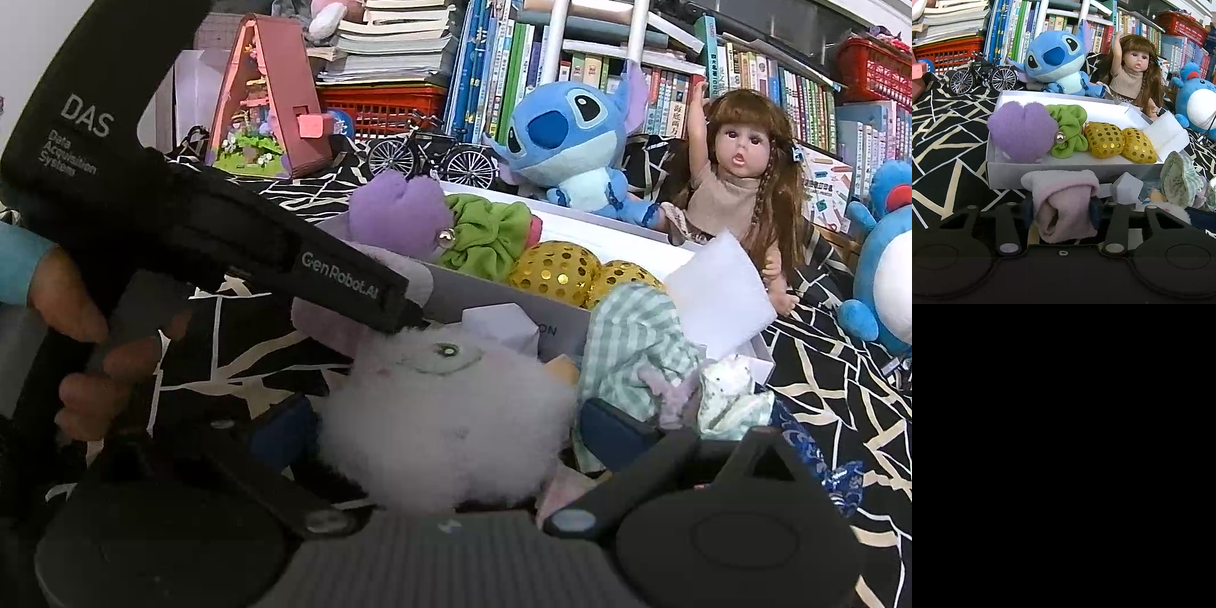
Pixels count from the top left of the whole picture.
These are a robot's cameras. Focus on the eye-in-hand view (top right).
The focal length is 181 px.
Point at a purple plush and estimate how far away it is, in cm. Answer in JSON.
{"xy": [1021, 130], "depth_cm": 19.6}
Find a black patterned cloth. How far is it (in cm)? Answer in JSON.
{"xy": [931, 145], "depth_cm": 20.5}
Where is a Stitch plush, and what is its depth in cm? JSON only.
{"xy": [1057, 63], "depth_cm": 35.8}
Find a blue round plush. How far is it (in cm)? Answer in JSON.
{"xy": [1202, 104], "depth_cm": 41.4}
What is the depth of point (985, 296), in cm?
3.5
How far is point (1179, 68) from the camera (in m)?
0.526
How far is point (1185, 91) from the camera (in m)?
0.456
